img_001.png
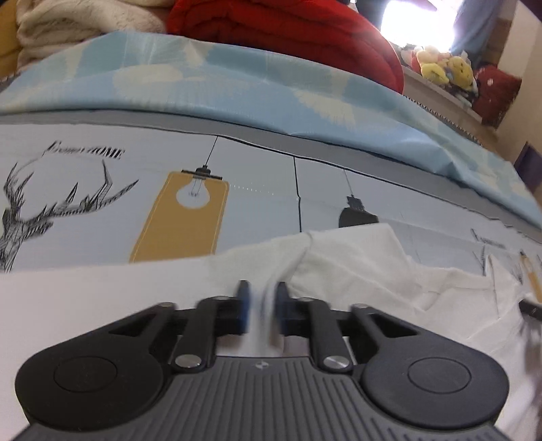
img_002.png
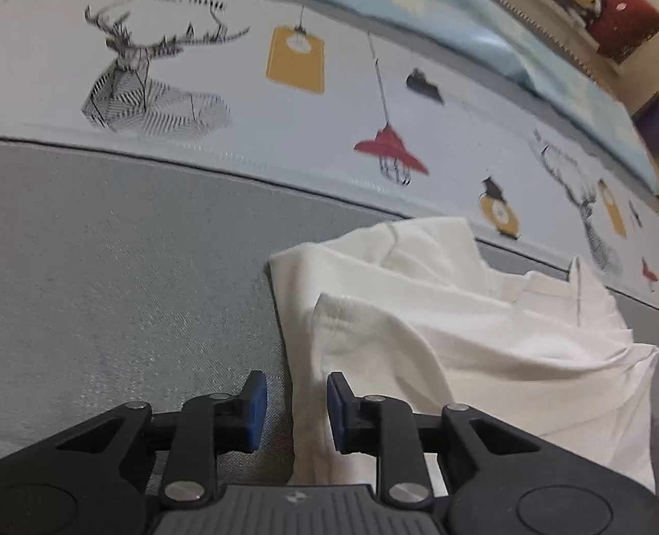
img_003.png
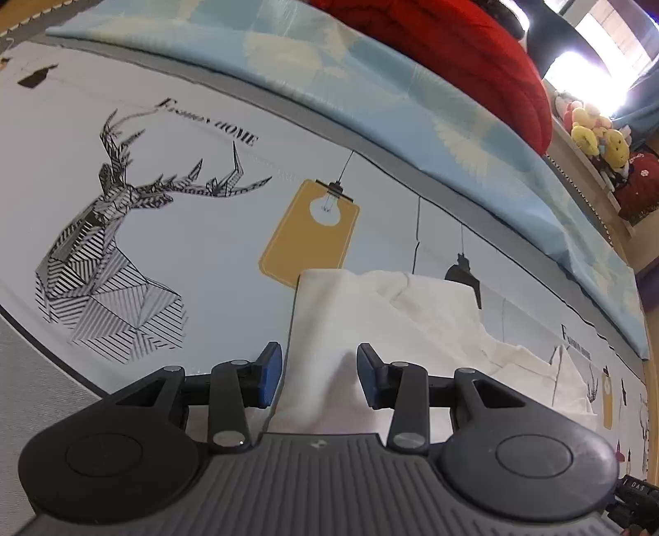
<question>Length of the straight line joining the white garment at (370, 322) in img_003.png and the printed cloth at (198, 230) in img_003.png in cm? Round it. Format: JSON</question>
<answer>{"result_cm": 14}</answer>
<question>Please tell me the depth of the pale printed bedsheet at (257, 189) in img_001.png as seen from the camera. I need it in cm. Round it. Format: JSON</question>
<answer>{"result_cm": 24}</answer>
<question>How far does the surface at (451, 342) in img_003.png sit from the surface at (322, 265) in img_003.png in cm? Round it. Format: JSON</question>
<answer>{"result_cm": 12}</answer>
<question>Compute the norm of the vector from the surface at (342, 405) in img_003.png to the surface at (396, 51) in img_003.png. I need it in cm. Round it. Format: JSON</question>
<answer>{"result_cm": 55}</answer>
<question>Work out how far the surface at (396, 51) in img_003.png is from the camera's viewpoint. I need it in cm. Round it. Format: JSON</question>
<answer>{"result_cm": 43}</answer>
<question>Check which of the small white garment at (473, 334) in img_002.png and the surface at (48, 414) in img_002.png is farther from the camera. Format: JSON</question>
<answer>{"result": "small white garment at (473, 334) in img_002.png"}</answer>
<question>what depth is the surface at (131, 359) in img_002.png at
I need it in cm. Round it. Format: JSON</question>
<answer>{"result_cm": 19}</answer>
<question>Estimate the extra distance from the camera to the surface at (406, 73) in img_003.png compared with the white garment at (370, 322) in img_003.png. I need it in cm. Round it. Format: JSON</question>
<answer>{"result_cm": 24}</answer>
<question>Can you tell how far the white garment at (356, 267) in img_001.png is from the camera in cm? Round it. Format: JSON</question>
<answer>{"result_cm": 17}</answer>
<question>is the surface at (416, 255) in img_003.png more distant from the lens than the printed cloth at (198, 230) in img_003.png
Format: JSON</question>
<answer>{"result": true}</answer>
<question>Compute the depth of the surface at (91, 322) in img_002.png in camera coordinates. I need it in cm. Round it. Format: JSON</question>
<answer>{"result_cm": 19}</answer>
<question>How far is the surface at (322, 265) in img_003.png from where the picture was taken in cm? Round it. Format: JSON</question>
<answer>{"result_cm": 24}</answer>
